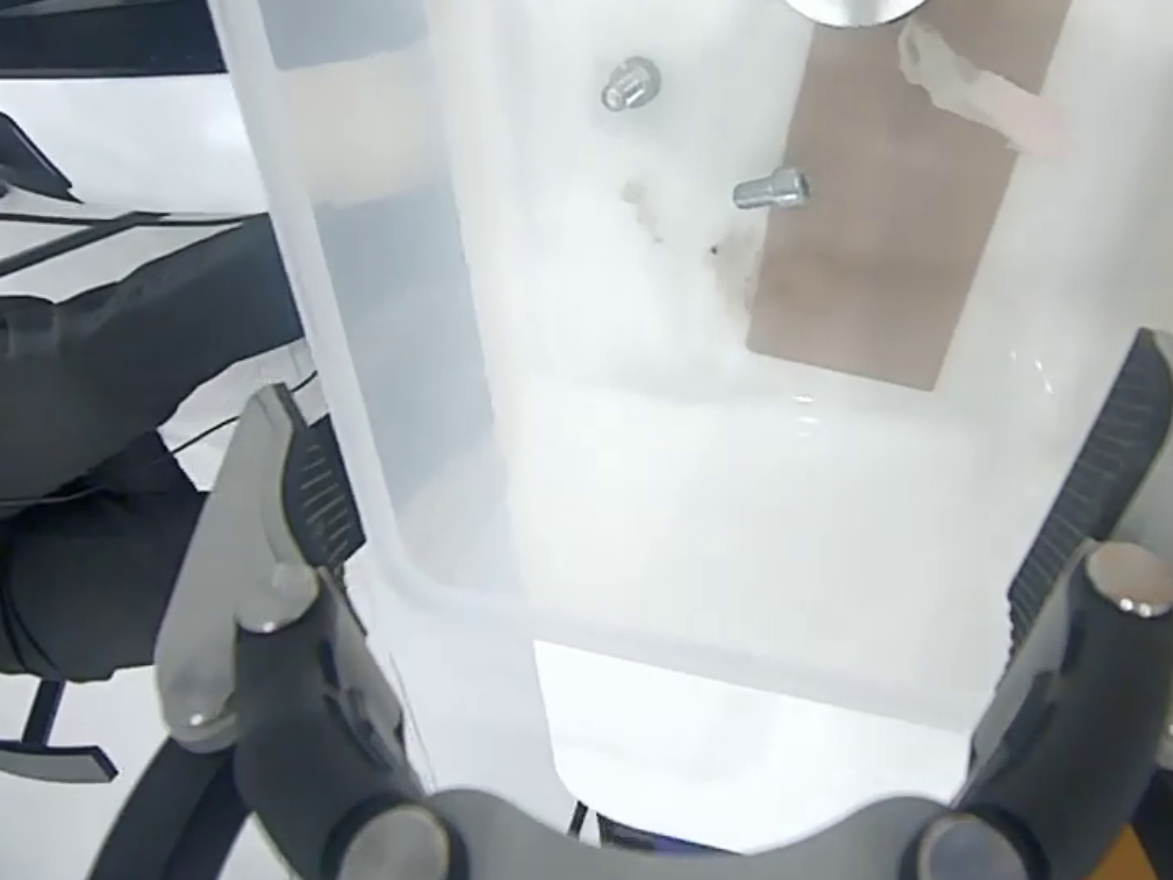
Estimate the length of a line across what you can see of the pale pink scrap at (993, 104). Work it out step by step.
True span ≈ 5.0 cm
Opposite edges: (899, 45), (1058, 145)
Apparent span = √((1058 - 899)² + (145 - 45)²) = 188 px
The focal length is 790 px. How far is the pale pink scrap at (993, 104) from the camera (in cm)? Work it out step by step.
Distance from the camera = focal length × true span / apparent span = 790 × 5.0 / 188 = 21.0 cm
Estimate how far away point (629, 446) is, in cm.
29.4
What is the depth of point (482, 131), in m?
0.235
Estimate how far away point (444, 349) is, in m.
0.282
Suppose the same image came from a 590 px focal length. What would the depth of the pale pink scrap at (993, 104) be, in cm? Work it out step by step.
Distance from the camera = focal length × true span / apparent span = 590 × 5.0 / 188 = 15.7 cm
